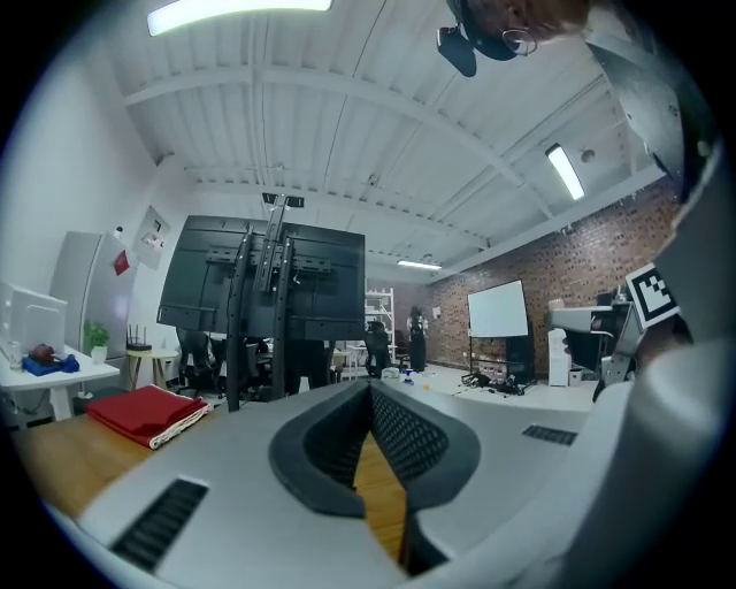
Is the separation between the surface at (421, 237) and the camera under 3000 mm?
no
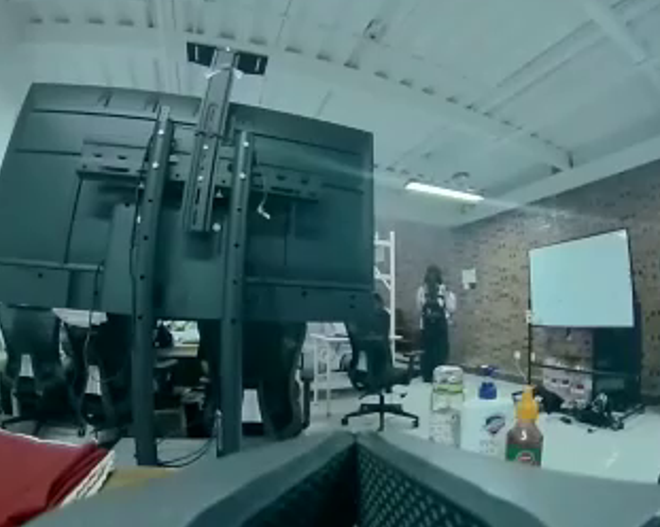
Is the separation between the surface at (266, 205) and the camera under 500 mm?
no
